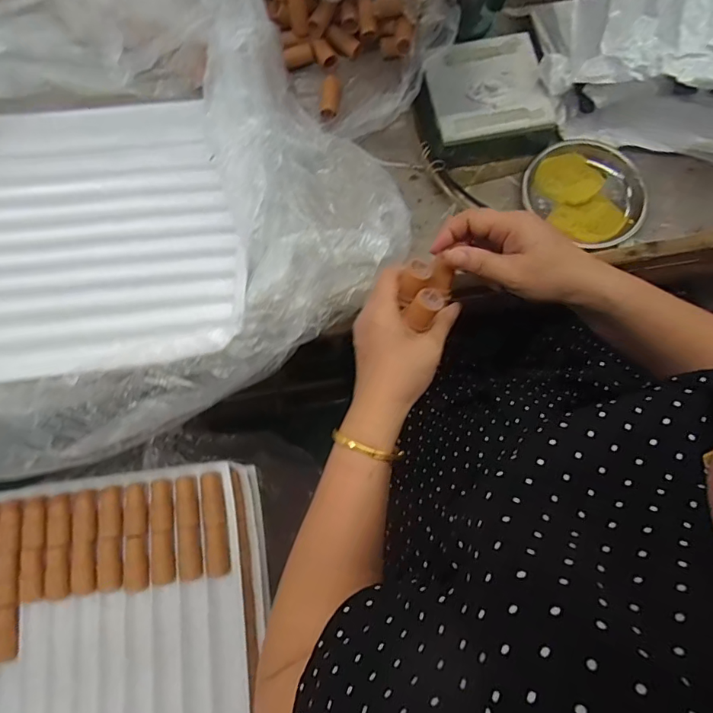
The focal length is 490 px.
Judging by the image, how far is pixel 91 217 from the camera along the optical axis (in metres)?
0.542

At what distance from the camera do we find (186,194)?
541mm

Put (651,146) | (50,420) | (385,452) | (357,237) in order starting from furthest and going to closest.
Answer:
(651,146) > (357,237) > (50,420) > (385,452)

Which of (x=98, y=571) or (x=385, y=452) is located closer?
(x=385, y=452)

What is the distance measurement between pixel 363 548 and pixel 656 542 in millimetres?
195

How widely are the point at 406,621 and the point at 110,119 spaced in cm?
61.4

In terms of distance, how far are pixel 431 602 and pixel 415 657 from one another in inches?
0.87

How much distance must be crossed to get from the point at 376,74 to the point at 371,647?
599 millimetres

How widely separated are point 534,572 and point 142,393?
355 mm

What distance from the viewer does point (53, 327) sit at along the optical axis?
479mm

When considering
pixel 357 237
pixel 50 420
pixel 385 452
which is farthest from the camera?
pixel 357 237

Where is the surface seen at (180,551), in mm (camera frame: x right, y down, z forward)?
(-203, 225, 562)

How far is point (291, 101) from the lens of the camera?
539 mm

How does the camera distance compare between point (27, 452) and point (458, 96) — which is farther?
point (458, 96)

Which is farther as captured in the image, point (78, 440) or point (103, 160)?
point (103, 160)

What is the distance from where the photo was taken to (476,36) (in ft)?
1.826

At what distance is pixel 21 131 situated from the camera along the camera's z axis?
57.3 centimetres

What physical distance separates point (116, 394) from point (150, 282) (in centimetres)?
13.6

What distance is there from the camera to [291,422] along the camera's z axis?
1042mm

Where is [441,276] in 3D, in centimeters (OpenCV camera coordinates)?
(6.8, -6.4, 39.3)

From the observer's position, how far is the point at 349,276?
47.3 centimetres

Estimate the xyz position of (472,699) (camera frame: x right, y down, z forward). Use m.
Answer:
(0.035, 0.104, 0.146)

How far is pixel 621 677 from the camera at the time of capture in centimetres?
13.3
